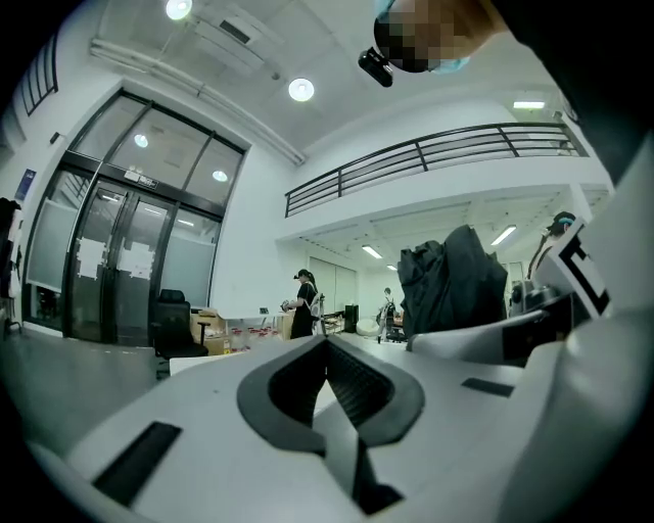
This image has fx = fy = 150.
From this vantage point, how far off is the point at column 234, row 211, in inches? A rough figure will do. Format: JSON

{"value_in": 107}

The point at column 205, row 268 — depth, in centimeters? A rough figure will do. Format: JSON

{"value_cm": 247}

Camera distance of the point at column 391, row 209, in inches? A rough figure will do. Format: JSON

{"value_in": 83}

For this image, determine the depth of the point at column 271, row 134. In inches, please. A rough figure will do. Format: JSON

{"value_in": 118}

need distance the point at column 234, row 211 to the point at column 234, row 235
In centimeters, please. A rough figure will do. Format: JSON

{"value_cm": 48}

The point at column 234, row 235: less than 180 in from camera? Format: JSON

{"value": true}

